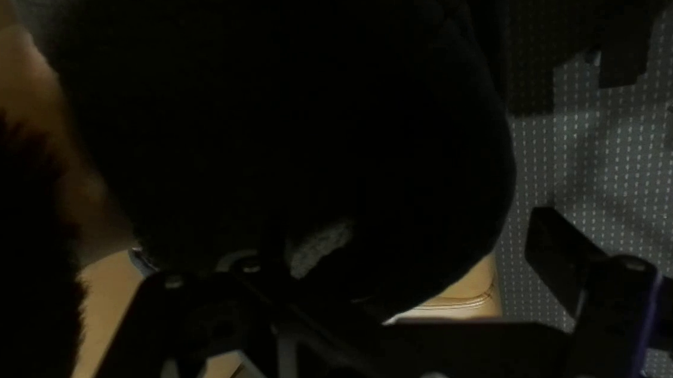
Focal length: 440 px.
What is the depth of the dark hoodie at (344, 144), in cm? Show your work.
True span: about 15.8 cm
Edges: (85, 144), (511, 144)
Span in pixels = 511 - 85 = 426 px
Depth = focal length * true span / span in pixels = 440 * 15.8 / 426 = 16.3 cm
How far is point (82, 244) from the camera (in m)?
0.157
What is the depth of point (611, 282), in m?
0.107
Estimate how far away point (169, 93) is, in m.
0.159
